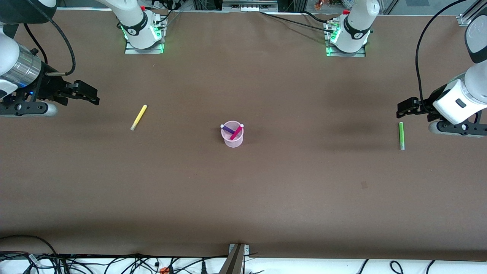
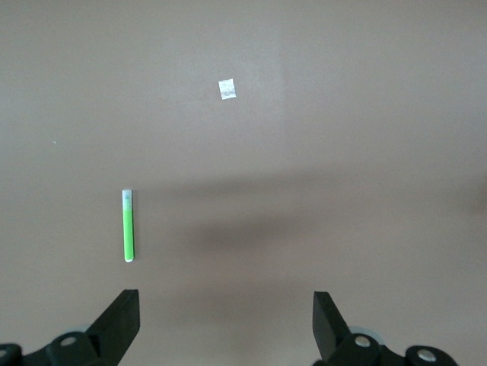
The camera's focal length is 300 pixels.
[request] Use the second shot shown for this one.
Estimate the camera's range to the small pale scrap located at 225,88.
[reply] Estimated at 19.0 in.
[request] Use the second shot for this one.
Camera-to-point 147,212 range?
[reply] The depth is 20.5 in.
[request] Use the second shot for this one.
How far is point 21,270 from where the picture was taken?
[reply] Approximately 21.3 in.
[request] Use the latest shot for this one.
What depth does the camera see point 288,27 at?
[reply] Point 288,27 sits about 18.3 in away.
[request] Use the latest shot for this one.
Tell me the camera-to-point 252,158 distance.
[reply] It's 19.9 in away.
